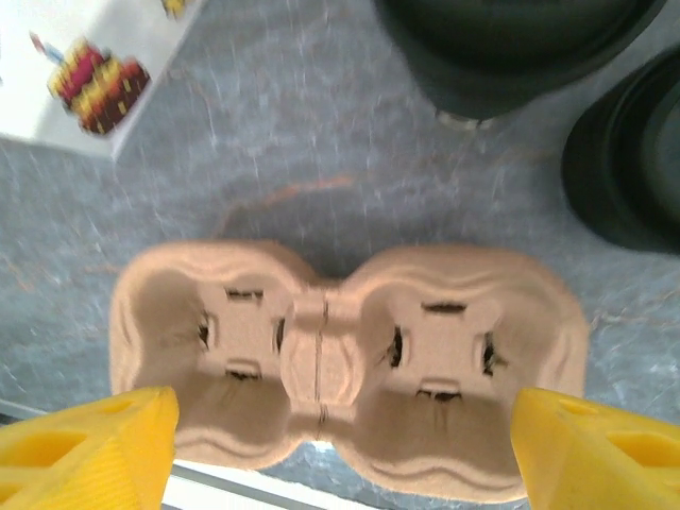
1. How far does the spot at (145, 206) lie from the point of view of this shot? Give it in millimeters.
I'd estimate 267 millimeters.
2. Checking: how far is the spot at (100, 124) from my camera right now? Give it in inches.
The spot at (100, 124) sits about 9.5 inches away.
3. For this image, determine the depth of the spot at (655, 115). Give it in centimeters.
Somewhere near 14.7 centimeters.
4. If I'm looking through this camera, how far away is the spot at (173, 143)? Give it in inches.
Somewhere near 10.3 inches.
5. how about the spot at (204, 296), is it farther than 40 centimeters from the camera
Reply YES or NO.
NO
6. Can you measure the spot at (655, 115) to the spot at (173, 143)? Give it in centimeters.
~24.7 centimeters
